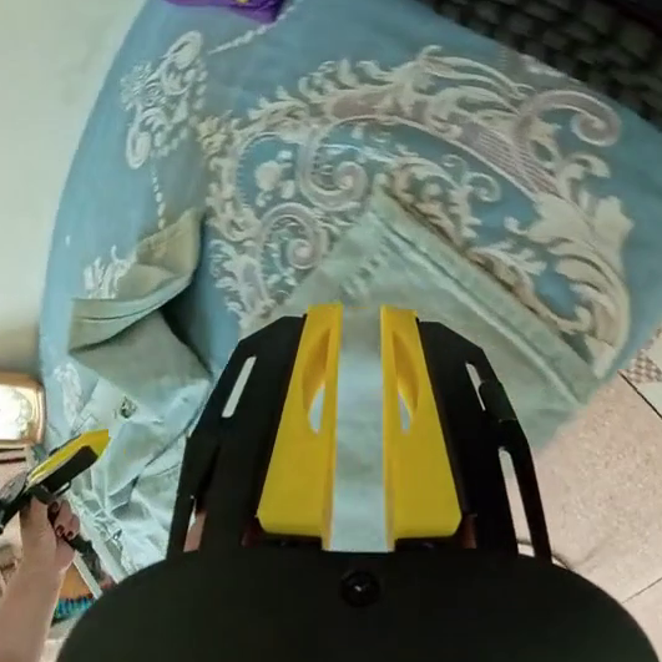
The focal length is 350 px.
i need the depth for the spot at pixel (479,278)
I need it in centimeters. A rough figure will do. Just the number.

23

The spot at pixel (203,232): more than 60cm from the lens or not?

No.

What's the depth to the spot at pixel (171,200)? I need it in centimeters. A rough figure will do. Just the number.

41

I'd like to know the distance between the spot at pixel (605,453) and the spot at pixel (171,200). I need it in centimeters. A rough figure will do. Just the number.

53

